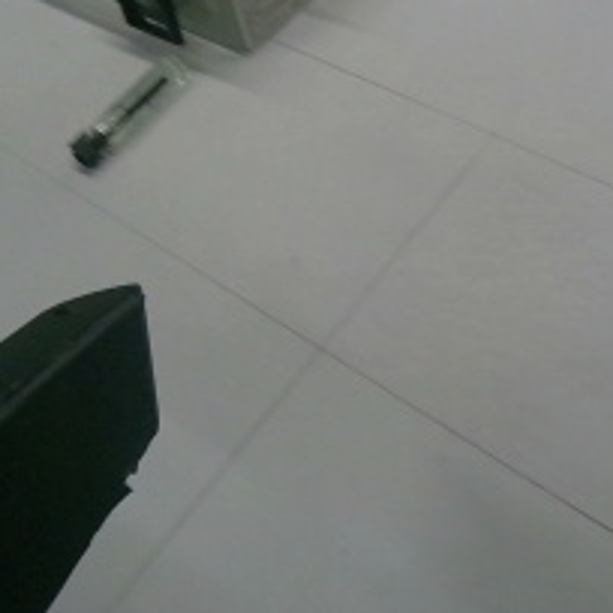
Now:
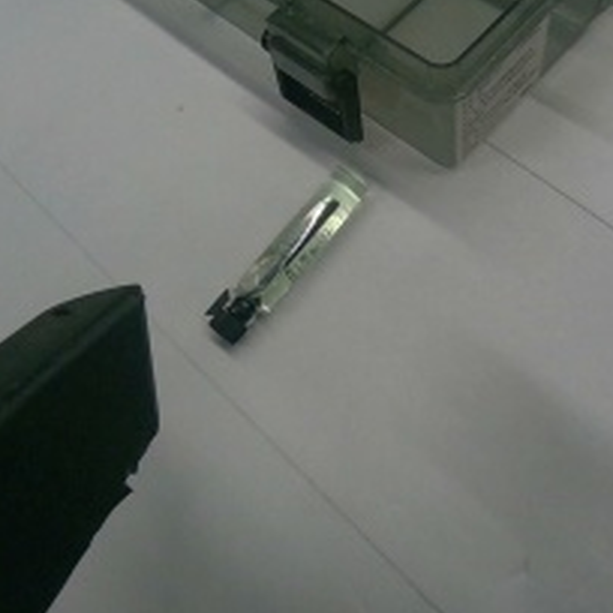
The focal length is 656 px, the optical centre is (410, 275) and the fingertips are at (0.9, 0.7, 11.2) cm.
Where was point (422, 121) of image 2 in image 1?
[221, 20]
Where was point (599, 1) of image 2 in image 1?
out of view
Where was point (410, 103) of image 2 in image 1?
[210, 6]
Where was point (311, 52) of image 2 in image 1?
out of view
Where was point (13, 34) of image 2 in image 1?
out of view
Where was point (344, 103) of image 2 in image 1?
[161, 7]
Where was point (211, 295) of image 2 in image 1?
[72, 135]
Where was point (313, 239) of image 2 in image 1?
[149, 99]
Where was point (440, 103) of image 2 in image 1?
out of view
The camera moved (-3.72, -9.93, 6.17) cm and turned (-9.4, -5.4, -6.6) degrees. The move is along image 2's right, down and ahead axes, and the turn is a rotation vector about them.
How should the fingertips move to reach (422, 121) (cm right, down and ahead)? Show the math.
In image 1: (221, 20)
Lens distortion: small
Without the rotation = (221, 20) rotated by (9.4, 5.4, 6.6) degrees = (312, -125)
Parallax in y = -125 - 121 = -246 px
Pixels from centre = -125 - 275 = -400 px
Depth = (focal length · move down - pixels from centre · move ahead) / parallax = (656 · (-9.93) - (-400) · 6.17) / (-246) = (-6514.08 - (-2468)) / (-246) = -4046.08 / (-246) = 16.4 cm
Right of the camera = (x - centre x) · depth / focal length = (422 - 410) · 16.4 / 656 = 0.3 cm
Down from the camera = (y - centre y) · depth / focal length = (121 - 275) · 16.4 / 656 = -3.8 cm
Offset = (right, down, depth) - fingertips = (0.3, -3.8, 16.4) - (0.9, 0.7, 11.2) = (-0.6, -4.5, 5.2) cm
Between the fingers? no
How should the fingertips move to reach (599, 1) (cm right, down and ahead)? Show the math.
In image 1: out of view, so can't triangulate
Estimated depth ≈ 17.3 cm
Right of the camera = (x - centre x) · depth / focal length = (599 - 410) · 17.3 / 656 = 5.0 cm
Down from the camera = (y - centre y) · depth / focal length = (1 - 275) · 17.3 / 656 = -7.2 cm
Offset = (right, down, depth) - fingertips = (5.0, -7.2, 17.3) - (0.9, 0.7, 11.2) = (4.1, -7.9, 6.1) cm
Between the fingers? no
